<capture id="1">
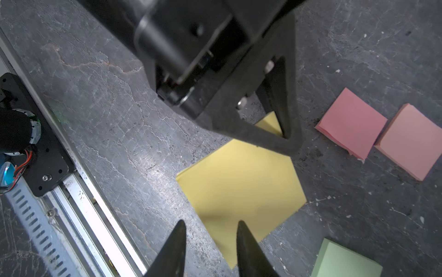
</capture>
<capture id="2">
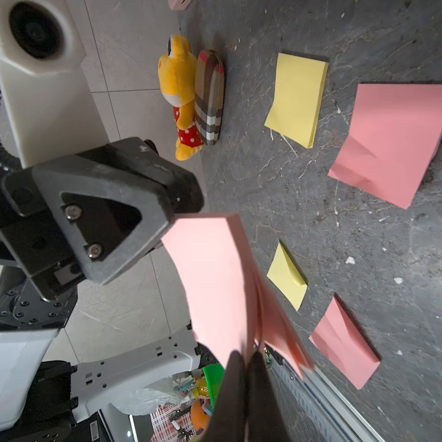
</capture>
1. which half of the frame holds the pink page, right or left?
right
